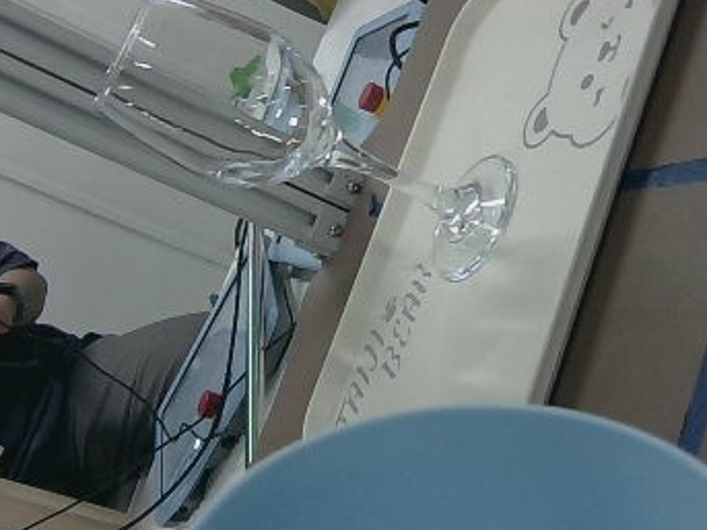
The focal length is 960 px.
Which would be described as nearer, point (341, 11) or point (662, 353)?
point (662, 353)

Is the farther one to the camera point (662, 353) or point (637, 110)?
point (637, 110)

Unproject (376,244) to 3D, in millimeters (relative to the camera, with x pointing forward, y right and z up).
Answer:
(586, 14, 13)

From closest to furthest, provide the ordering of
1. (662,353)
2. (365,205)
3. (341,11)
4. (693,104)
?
(662,353), (693,104), (365,205), (341,11)

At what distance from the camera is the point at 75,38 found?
1.971 feet

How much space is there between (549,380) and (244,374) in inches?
25.47

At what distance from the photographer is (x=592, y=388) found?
1.193ft

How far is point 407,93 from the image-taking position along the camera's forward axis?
67.3 cm

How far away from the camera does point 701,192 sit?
34.7 centimetres

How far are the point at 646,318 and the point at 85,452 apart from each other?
1.270m

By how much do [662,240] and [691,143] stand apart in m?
0.041

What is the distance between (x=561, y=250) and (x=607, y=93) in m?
0.077

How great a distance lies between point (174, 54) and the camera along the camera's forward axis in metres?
0.419

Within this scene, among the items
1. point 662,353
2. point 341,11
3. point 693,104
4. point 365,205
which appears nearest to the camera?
point 662,353

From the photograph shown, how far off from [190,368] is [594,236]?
2.903 feet

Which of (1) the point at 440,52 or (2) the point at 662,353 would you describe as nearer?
(2) the point at 662,353

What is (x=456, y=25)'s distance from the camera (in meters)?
0.601

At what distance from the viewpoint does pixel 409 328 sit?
1.712 ft

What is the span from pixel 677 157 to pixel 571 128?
0.084m

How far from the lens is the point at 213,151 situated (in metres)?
0.436

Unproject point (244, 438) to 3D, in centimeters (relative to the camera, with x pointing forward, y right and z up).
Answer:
(100.7, -11.2, -17.8)

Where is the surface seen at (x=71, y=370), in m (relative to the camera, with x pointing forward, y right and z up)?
(1.570, -0.450, -0.167)

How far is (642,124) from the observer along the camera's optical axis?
399mm
